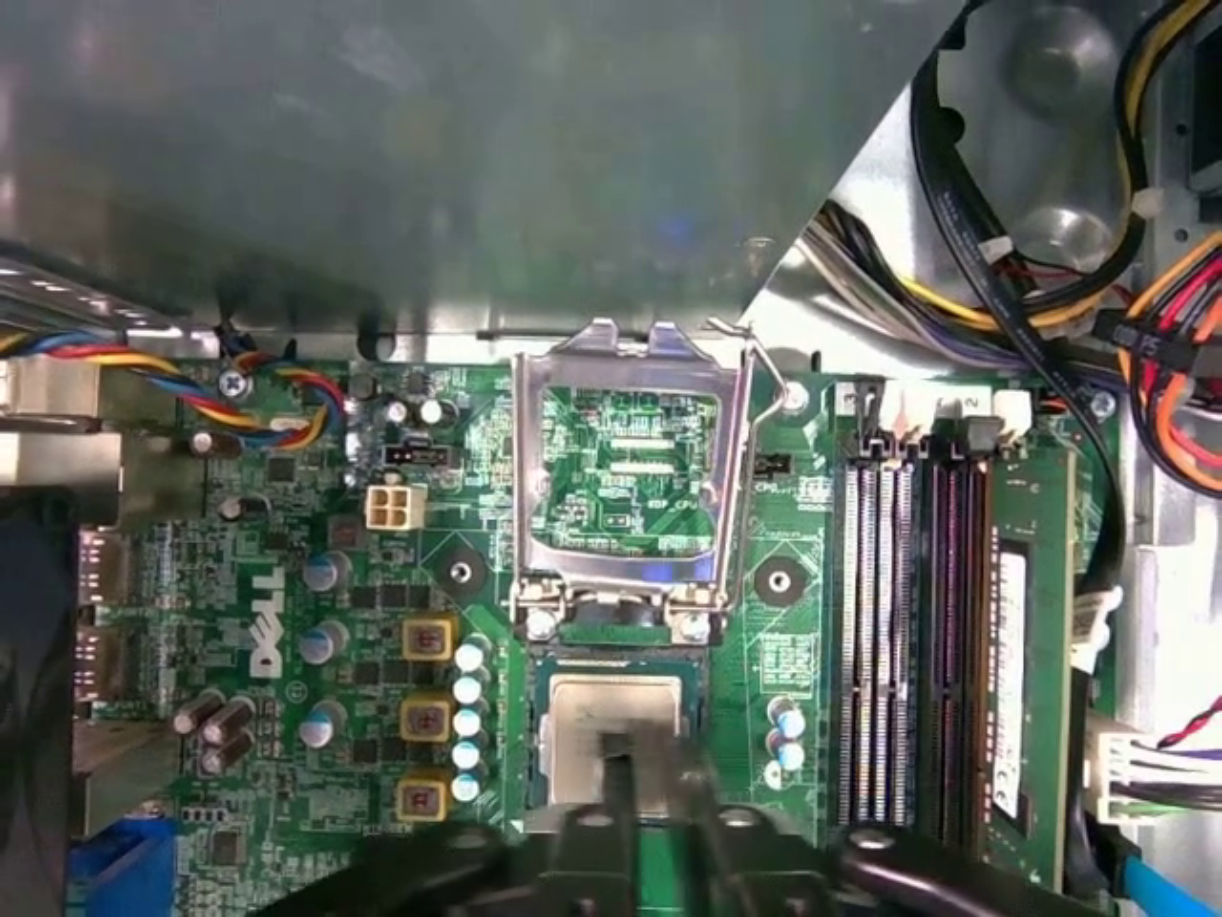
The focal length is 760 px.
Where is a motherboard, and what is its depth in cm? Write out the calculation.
Position in the image: (379, 640)
Opposite edges: (92, 642), (1071, 609)
Apparent size = √((1071 − 92)² + (642 − 609)²) = 980 px
Physical size ≈ 21.2 cm
Depth = focal length × physical size / apparent size = 760 × 21.2 / 980 = 16.4 cm
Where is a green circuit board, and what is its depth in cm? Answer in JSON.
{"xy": [277, 822], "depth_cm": 17.9}
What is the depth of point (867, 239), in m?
0.161
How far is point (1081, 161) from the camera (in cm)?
18.9
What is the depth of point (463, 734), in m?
0.171
